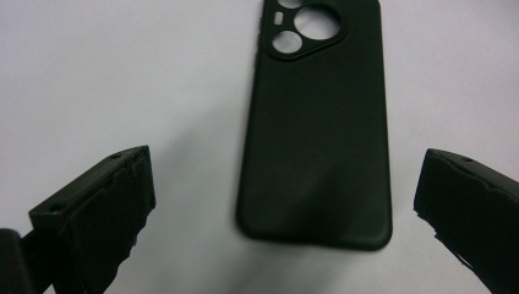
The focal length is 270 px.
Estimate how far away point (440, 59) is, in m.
0.171
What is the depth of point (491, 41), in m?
0.175
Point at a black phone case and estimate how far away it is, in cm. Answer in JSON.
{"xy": [313, 194], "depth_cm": 13.4}
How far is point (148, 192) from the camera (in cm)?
8.6
